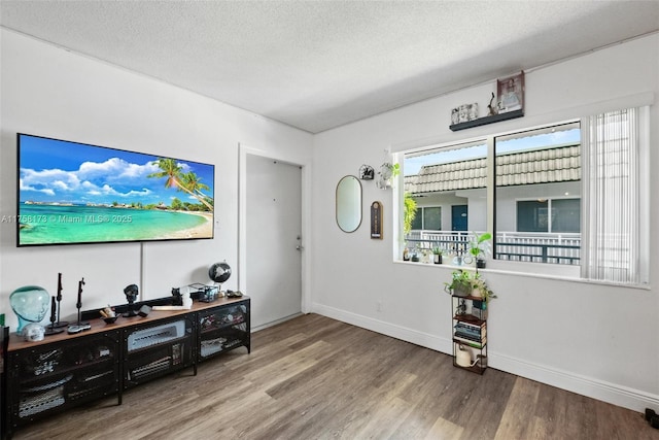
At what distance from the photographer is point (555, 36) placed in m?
2.00

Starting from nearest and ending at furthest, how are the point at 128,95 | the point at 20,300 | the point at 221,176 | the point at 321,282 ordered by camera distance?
1. the point at 20,300
2. the point at 128,95
3. the point at 221,176
4. the point at 321,282

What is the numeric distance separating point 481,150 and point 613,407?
2219 mm

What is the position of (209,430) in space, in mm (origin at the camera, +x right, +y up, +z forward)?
(-753, -1318, 1776)

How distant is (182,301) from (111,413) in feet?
2.76

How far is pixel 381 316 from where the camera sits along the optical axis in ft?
11.0

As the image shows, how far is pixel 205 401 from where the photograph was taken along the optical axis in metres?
2.06

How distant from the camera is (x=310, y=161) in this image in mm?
4094

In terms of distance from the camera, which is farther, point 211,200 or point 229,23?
point 211,200

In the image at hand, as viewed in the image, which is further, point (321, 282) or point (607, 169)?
point (321, 282)

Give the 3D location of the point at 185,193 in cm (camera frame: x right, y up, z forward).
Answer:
(-137, 26, 271)

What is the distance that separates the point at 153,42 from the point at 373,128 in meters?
2.31

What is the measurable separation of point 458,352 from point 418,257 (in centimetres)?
102

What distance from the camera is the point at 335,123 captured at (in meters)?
3.74

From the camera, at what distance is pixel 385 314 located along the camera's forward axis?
131 inches

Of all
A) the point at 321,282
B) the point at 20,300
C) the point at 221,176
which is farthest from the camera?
the point at 321,282

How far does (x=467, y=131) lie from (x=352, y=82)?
3.97 feet

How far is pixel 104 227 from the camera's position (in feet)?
7.33

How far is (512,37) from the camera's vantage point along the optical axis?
2.02 metres

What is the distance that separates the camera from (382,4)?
5.63 feet

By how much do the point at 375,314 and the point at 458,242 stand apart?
129 cm

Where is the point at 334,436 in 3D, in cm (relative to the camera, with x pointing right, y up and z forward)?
(3, -134, 175)
